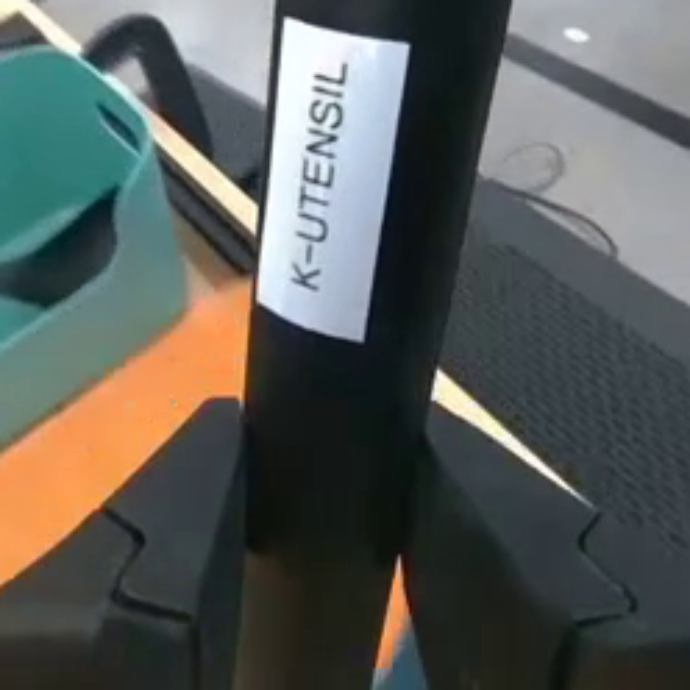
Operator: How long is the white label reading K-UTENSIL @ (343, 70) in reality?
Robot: 2.7 centimetres.
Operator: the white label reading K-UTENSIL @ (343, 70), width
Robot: 1.1 centimetres.
